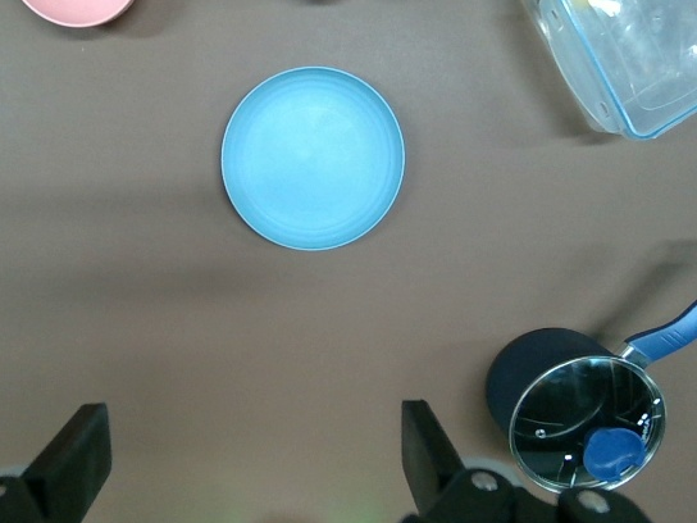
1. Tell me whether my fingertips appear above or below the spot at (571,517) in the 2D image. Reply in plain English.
The fingertips appear above the spot at (571,517) in the 2D image.
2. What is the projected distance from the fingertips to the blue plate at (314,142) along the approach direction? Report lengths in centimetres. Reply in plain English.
The gripper's remaining advance to be level with the blue plate is 40.4 cm.
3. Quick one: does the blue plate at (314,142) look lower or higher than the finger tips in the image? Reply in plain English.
In the image, the blue plate at (314,142) appears higher than the finger tips.
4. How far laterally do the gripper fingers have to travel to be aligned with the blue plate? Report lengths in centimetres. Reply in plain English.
Centering the tool tip on the blue plate calls for a sideways translation of 4.2 cm to the right.
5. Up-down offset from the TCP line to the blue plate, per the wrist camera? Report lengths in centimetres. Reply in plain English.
Seen from the wrist camera, the blue plate sits off the gripper axis vertically, at 10.8 cm up.
